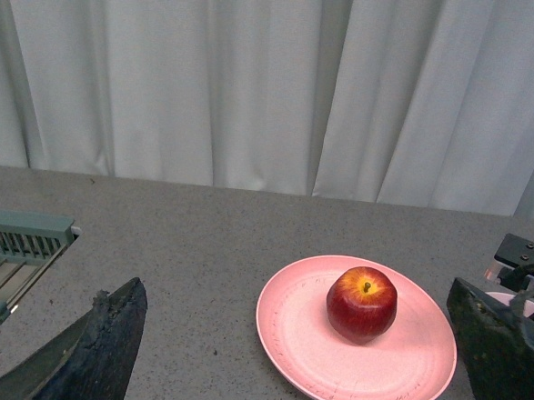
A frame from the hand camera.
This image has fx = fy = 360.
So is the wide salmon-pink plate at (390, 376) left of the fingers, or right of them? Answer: Right for the wide salmon-pink plate at (390, 376).
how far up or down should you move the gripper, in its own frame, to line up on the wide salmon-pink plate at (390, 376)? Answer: You'd move 27.2 cm down.
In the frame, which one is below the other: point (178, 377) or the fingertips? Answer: In the frame, point (178, 377) is below the fingertips.
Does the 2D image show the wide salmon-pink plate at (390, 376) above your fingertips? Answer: No.
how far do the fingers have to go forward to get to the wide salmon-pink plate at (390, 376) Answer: 17.6 cm in the pointing direction.
